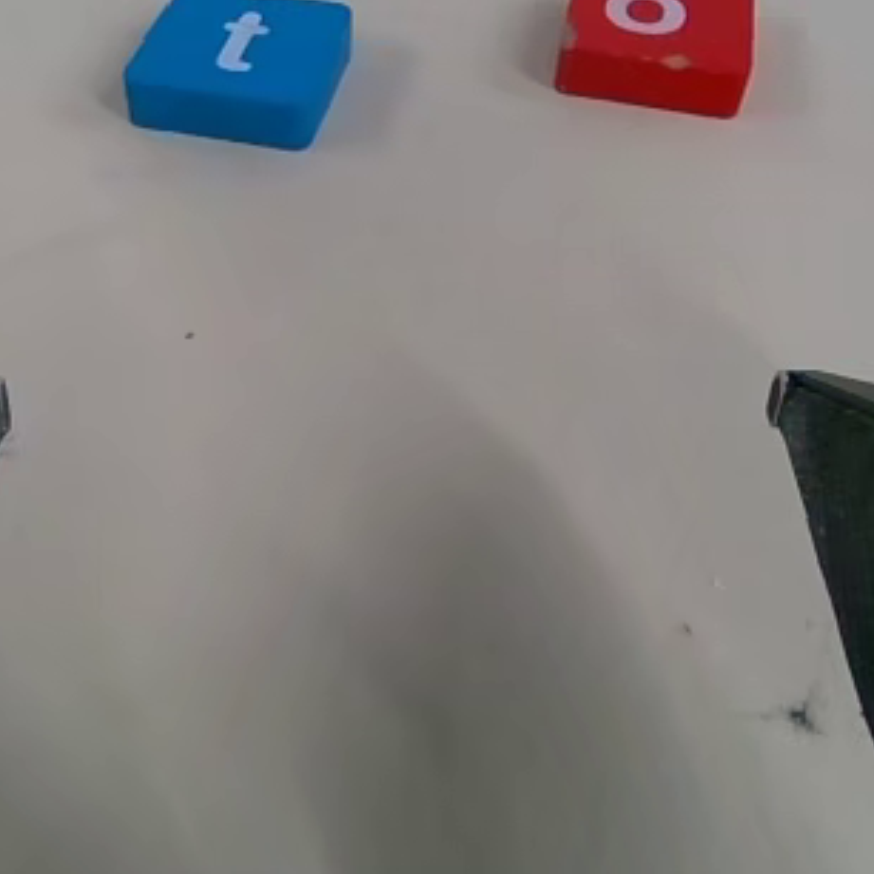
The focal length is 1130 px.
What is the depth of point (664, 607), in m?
0.123
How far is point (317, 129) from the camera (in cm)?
18.1
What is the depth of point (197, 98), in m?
0.177
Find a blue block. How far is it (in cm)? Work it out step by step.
Location: (232, 66)
Edge pixels: (141, 49), (341, 80)
Span in the image = √((341 − 141)² + (80 − 49)²) = 202 px
Real span ≈ 3.3 cm
Distance = focal length × real span ÷ span in the image = 1130 × 3.3 ÷ 202 = 18.5 cm
